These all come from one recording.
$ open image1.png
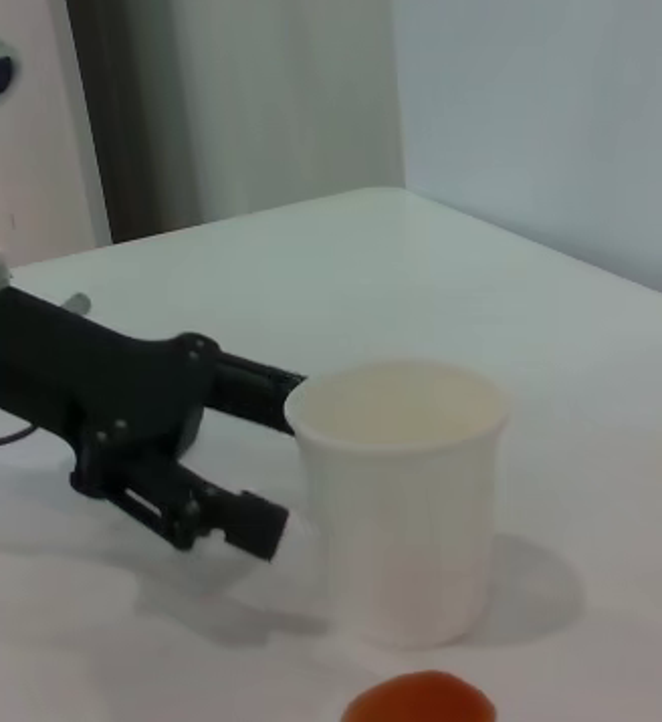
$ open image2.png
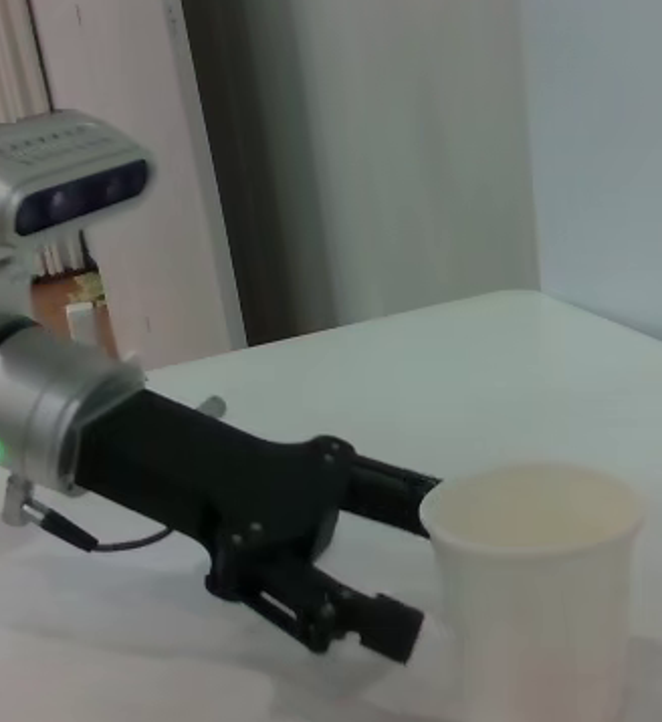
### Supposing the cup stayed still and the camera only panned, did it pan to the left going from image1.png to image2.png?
yes

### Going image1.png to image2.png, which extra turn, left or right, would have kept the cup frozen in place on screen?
right

